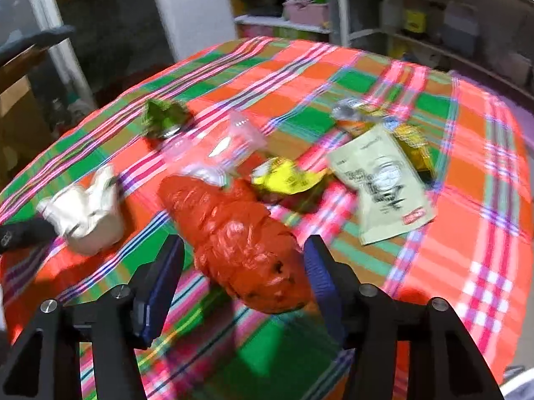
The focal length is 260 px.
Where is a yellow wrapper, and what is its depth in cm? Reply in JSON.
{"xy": [286, 180], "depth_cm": 16.2}
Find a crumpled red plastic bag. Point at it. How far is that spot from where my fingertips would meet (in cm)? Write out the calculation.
Where the fingertips would meet: pixel (244, 247), depth ≈ 12.9 cm
Crumpled red plastic bag: pixel (240, 234), depth ≈ 11.4 cm
Ahead = object depth - fingertip depth = 11.4 - 12.9 = -1.5 cm
Right of the fingertips ≈ -0.2 cm
Down from the fingertips ≈ -1.0 cm
Total distance = √(ahead² + right² + down²) = √((-1.5)² + (-0.2)² + (-1.0)²) = 1.8 cm
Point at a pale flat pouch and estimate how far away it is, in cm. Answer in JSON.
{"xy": [382, 184], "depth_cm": 16.1}
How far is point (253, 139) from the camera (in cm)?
21.6
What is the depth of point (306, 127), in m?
0.243
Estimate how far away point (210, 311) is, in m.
0.135
